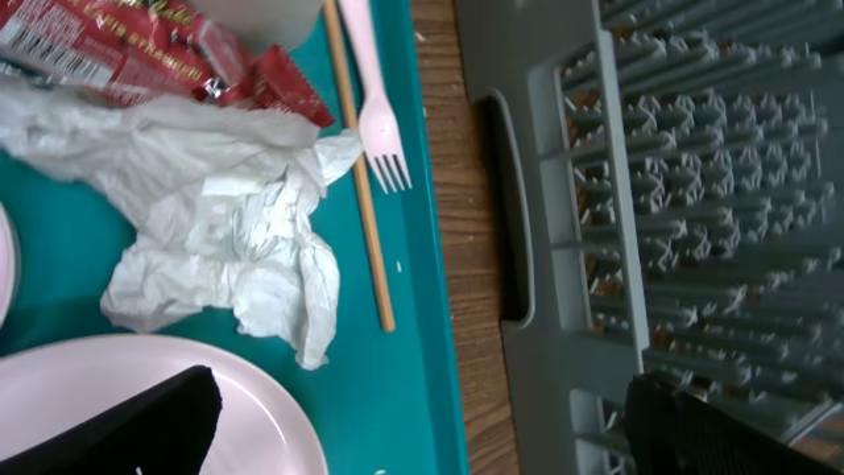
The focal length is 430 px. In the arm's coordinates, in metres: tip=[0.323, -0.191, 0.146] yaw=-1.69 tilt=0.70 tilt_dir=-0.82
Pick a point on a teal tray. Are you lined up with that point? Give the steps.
Teal tray: pixel (379, 397)
Going straight down, the gripper lands at: (289, 318)
Offset right in the picture ≈ 0.055 m
Offset up in the picture ≈ -0.051 m
Picture right, in the arm's axes = (cos(yaw), sin(yaw)) = (cos(-1.69), sin(-1.69)) = (-0.119, -0.993)
Picture up, in the arm's axes = (-sin(yaw), cos(yaw)) = (0.993, -0.119)
Move = offset right × picture right + offset up × picture up = 0.055 × (-0.119, -0.993) + (-0.051) × (0.993, -0.119) = (-0.057, -0.049) m
New position = tip + move = (0.323, -0.191) + (-0.057, -0.049) = (0.266, -0.240) m
Distance to move = √((-0.057)² + (-0.049)²) = 0.075 m
Lined up (within 0.02 m)? 0.075 ≥ 0.02, so no
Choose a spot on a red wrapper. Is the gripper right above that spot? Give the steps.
Red wrapper: pixel (136, 50)
Going straight down, the gripper lands at: (289, 318)
Offset right in the picture ≈ -0.071 m
Offset up in the picture ≈ 0.120 m
Picture right, in the arm's axes = (cos(yaw), sin(yaw)) = (cos(-1.69), sin(-1.69)) = (-0.119, -0.993)
Picture up, in the arm's axes = (-sin(yaw), cos(yaw)) = (0.993, -0.119)
Move = offset right × picture right + offset up × picture up = -0.071 × (-0.119, -0.993) + 0.120 × (0.993, -0.119) = (0.128, 0.056) m
New position = tip + move = (0.323, -0.191) + (0.128, 0.056) = (0.451, -0.135) m
Distance to move = √(0.128² + 0.056²) = 0.140 m
Lined up (within 0.02 m)? 0.140 ≥ 0.02, so no
